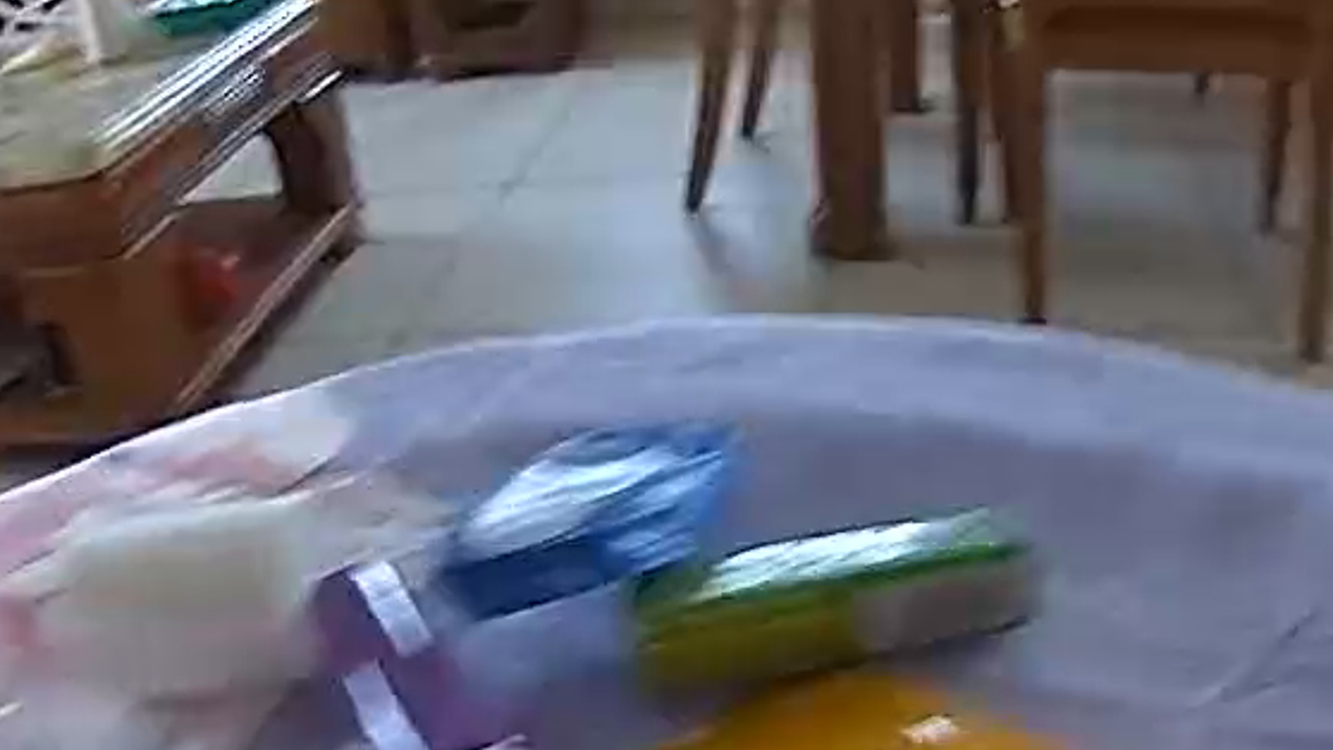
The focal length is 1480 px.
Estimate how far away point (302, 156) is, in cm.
223.7
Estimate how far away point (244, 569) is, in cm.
28.7
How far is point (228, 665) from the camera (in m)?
0.278
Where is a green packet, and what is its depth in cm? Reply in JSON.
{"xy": [839, 591], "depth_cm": 28.7}
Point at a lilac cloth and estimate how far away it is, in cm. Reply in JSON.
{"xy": [1317, 603], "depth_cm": 30.7}
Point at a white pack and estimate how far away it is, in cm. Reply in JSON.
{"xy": [170, 591], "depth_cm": 28.2}
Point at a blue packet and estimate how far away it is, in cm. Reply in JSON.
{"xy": [600, 507], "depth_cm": 31.1}
